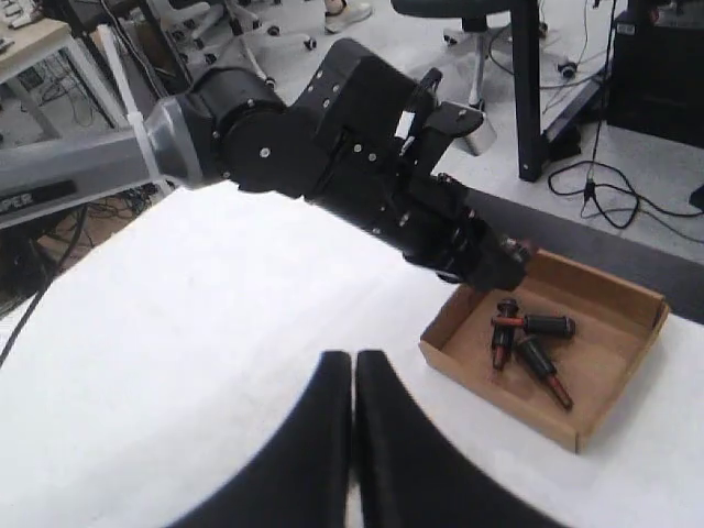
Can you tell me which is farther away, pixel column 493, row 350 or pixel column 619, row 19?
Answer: pixel column 619, row 19
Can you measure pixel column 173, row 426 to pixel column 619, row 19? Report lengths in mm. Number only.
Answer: 1578
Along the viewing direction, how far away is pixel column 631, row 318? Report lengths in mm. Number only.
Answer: 500
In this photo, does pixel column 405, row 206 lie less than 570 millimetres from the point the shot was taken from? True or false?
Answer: True.
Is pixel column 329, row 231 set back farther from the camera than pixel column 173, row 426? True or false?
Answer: True.
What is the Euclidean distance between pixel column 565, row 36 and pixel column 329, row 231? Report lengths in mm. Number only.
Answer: 1926
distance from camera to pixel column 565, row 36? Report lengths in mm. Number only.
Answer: 2199
